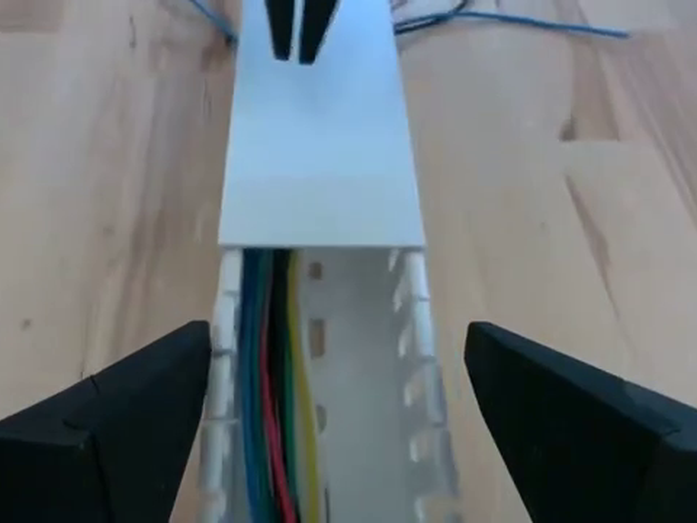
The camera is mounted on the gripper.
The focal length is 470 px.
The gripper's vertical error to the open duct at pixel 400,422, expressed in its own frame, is 4 cm down.
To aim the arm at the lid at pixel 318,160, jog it 0 cm to the left and 4 cm up.
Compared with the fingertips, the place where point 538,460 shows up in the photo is lower.
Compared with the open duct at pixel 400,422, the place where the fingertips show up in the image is higher.
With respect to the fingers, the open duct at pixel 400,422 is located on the right.
